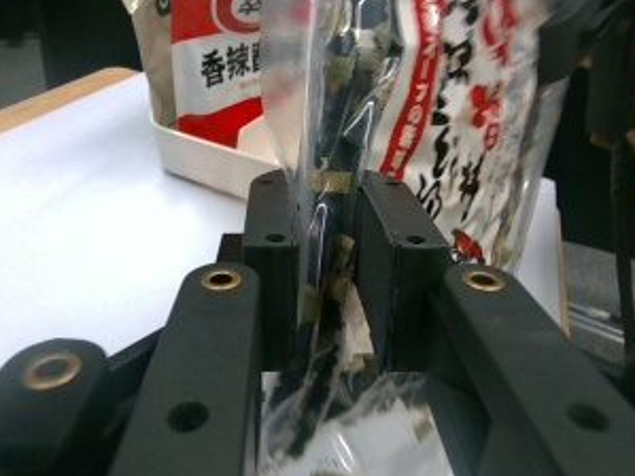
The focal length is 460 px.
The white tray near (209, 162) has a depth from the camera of 37 centimeters.
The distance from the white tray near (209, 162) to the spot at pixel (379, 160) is 28 centimeters.
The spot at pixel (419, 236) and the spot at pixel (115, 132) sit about 44 centimeters from each other.
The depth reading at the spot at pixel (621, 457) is 5 centimeters.
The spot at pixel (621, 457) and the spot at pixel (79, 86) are 64 centimeters apart.
